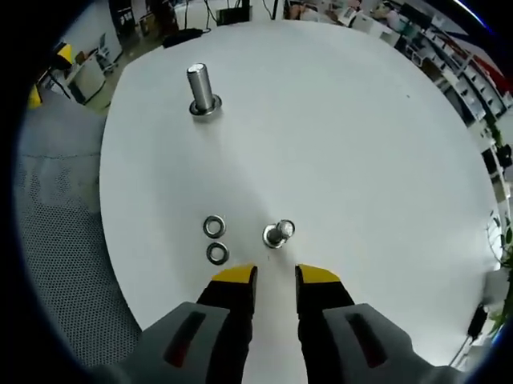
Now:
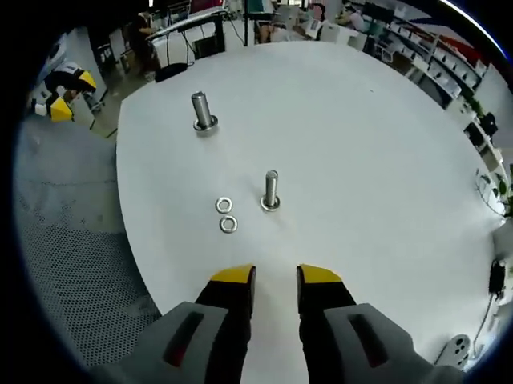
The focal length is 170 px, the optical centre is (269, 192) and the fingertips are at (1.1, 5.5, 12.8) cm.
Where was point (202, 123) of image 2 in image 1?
[200, 105]
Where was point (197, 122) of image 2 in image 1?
[195, 103]
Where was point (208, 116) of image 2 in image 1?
[209, 96]
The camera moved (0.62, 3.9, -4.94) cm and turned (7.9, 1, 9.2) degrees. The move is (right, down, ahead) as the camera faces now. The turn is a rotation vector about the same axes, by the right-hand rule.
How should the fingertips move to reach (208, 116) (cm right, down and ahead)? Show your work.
Same point in image 1: (209, 96)
Lens distortion: noticeable, but triangulation still works here
Corrected for the turn = (209, 96) rotated by (-7.9, -1, -9.2) degrees = (197, 134)
Disparity in y = 134 - 116 = 18 px
Pixels from centre = 134 - 192 = -58 px
Depth = (focal length × move down - pixels from centre × move ahead) / disparity = (170 × 3.9 - (-58) × (-4.94)) / 18 = (663 - 286.52) / 18 = 376.48 / 18 = 20.9 cm
Right of the camera ≈ -8.5 cm
Down from the camera ≈ -10.6 cm
From the fingertips = (right, down, depth) - fingertips = (-8.5, -10.6, 20.9) - (1.1, 5.5, 12.8) = (-9.6, -16.1, 8.1) cm
Would closing now pinch that exact spot? no
